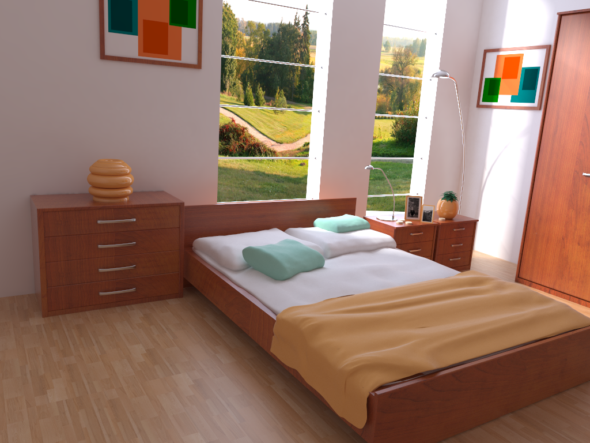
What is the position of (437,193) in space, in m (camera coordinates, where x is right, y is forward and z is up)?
(1.36, 4.88, 0.27)

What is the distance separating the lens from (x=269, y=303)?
2476mm

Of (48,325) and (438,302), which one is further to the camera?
(48,325)

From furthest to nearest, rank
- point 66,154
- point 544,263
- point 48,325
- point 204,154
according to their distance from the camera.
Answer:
point 544,263, point 204,154, point 66,154, point 48,325

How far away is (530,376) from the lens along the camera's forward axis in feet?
7.30

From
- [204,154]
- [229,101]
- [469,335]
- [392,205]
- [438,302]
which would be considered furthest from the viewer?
[392,205]

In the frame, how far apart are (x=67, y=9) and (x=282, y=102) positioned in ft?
10.9

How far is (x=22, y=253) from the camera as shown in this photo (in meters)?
3.10

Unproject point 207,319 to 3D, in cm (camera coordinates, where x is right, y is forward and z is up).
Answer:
(-51, 296, -57)

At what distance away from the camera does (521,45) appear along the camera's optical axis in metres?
4.35

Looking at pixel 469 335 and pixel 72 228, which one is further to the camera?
pixel 72 228

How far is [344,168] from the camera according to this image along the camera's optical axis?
13.9ft

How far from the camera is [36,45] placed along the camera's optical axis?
9.53ft

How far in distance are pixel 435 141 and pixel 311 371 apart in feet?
10.5

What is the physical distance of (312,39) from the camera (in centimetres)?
601

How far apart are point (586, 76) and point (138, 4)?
2973mm

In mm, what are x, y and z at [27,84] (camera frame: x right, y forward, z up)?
(-1530, 2921, 782)

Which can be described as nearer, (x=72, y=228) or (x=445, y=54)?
(x=72, y=228)

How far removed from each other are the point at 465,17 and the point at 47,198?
377 centimetres

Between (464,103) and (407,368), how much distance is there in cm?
356

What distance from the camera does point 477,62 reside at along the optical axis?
187 inches

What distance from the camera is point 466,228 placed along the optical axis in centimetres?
414

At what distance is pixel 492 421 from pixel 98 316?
83.2 inches
